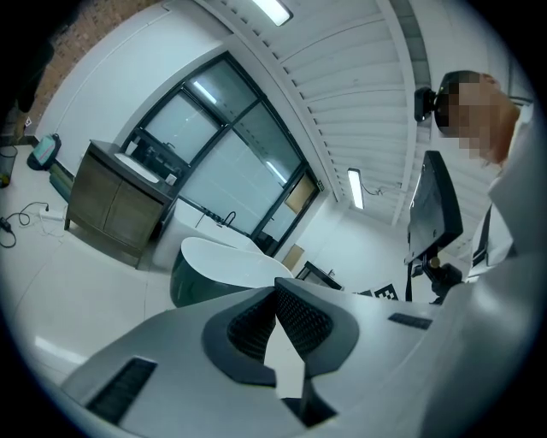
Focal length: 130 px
Operator: does the point at (257, 145) exceed 4 m in distance from the camera
(yes/no)
Robot: no
Operator: Find the distance between the point at (295, 227) and the camera.
Robot: 3.17 m
Operator: In terms of depth, which comes first from the camera: the point at (224, 255) or the point at (291, 169)?
Robot: the point at (224, 255)
Operator: Check the photo: how much farther is the point at (283, 152) than the point at (266, 264)?
Robot: 0.69 m
Operator: Can you measure the point at (291, 169) to the point at (295, 227)?
Robot: 1.40 m
Operator: Guess how far the point at (167, 273) is from the lens.
Robot: 1.01 m
